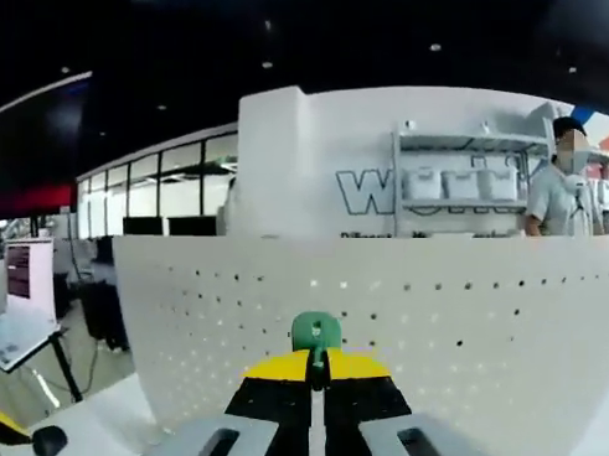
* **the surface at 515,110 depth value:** 197.2 cm
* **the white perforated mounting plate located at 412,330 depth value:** 19.3 cm
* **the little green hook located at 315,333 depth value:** 12.4 cm
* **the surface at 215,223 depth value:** 320.5 cm
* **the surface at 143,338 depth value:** 31.3 cm
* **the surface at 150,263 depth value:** 29.0 cm
